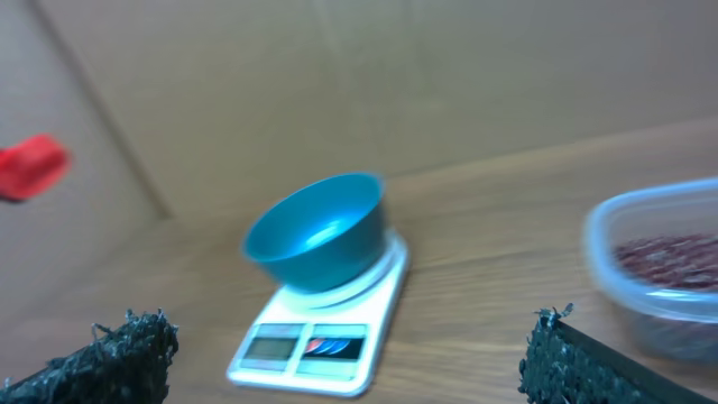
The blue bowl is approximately one hundred thirty-one millimetres in width.
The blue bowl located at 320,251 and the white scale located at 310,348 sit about ninety-four millimetres from each other.
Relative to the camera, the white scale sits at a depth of three hundred forty-three millimetres.
